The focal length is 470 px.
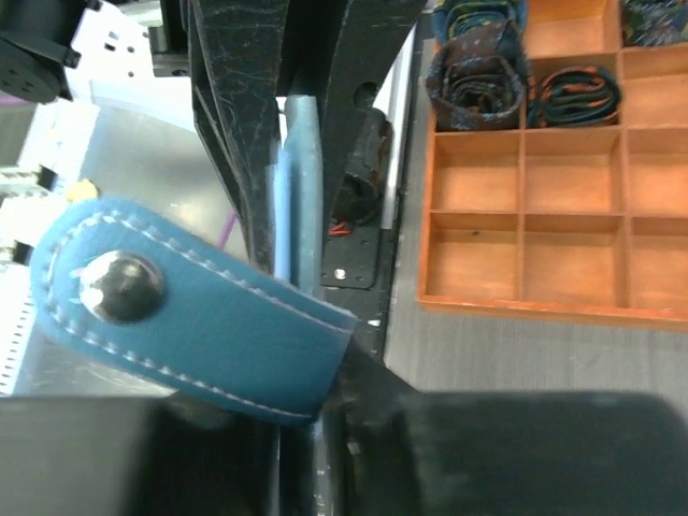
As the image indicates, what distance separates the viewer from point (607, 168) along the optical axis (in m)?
0.469

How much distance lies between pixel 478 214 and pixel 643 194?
6.08 inches

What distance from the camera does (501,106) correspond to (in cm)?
46.9

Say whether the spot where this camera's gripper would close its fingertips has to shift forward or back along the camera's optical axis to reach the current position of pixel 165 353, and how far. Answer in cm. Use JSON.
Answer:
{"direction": "back", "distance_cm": 8.8}

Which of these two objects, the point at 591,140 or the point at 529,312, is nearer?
the point at 529,312

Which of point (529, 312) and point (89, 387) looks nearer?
point (529, 312)

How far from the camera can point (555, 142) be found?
46.5cm

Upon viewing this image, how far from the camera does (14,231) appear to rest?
0.646m

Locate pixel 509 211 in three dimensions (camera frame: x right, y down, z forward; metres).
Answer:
(0.150, -0.043, 0.438)

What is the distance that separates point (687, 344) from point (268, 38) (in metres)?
0.449

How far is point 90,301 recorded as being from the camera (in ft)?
0.179

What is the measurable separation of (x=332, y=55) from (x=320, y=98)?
0.015m

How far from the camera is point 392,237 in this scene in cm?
50.7

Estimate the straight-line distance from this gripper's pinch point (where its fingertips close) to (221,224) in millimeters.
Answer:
441

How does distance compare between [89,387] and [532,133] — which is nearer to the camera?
[532,133]

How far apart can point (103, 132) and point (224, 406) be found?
715 millimetres

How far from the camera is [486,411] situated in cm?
3.4

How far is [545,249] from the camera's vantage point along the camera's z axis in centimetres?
46.1

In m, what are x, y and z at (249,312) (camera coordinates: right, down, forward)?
(-0.013, 0.008, 0.065)

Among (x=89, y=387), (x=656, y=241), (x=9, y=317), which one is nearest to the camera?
(x=656, y=241)

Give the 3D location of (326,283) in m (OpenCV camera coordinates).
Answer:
(-0.020, 0.027, 0.498)

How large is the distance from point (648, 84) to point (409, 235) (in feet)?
0.918

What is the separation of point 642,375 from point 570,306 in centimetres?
9.1

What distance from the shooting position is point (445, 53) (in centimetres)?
48.4

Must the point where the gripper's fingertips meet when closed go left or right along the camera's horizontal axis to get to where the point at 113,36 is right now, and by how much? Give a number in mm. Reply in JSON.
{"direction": "left", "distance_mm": 155}

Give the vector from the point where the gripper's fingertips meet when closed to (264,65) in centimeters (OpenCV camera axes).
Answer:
(-0.7, -7.1, -2.7)

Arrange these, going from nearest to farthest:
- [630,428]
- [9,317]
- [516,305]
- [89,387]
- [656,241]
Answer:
1. [630,428]
2. [516,305]
3. [656,241]
4. [89,387]
5. [9,317]
